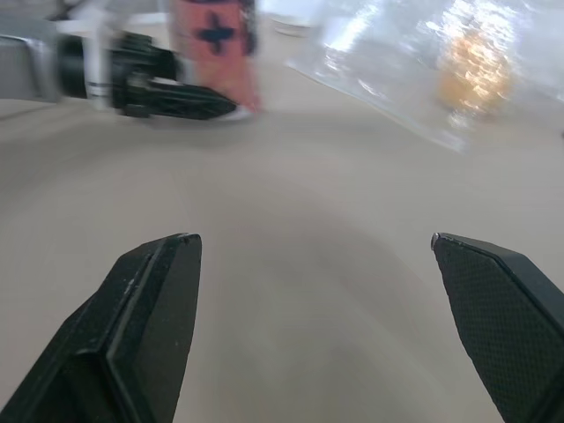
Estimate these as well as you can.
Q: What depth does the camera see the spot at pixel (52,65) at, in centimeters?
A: About 27 centimeters
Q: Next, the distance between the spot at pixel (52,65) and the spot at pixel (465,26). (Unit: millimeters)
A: About 407 millimeters
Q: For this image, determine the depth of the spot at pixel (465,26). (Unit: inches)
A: About 15 inches
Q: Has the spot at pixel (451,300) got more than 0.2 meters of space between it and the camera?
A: No
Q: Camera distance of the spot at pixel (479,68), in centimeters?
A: About 36 centimeters
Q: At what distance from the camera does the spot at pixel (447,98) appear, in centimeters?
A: About 38 centimeters
